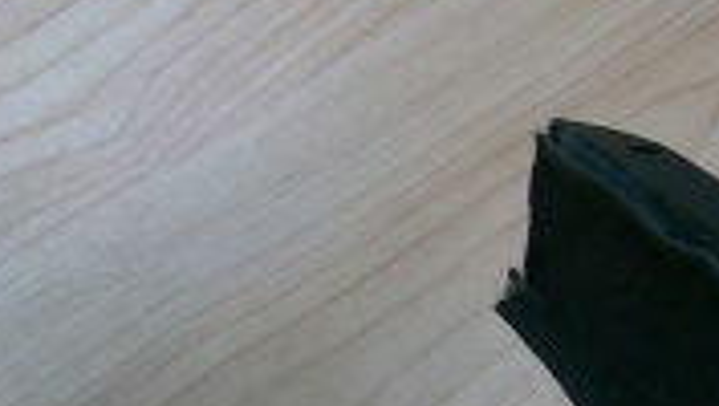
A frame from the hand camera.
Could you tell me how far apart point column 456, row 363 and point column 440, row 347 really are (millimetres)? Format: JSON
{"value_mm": 3}
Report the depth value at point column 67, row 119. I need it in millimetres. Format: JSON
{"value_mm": 144}
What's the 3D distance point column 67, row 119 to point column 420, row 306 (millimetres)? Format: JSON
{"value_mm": 66}
